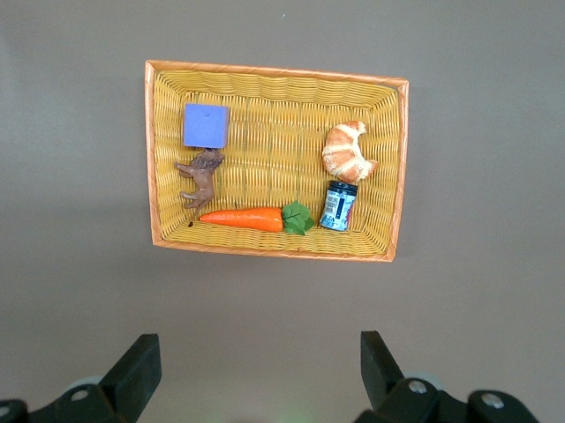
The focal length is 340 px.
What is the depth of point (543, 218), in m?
0.60
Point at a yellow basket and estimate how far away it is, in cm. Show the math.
Pixel: (397, 166)
Edges: (146, 154), (405, 170)
Apparent span = sqrt((405 - 146)**2 + (170 - 154)**2) = 259 px
True span ~ 39.4 cm
Distance = focal length * true span / apparent span = 340 * 39.4 / 259 = 51.7 cm
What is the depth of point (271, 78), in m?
0.50
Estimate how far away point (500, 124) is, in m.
0.57
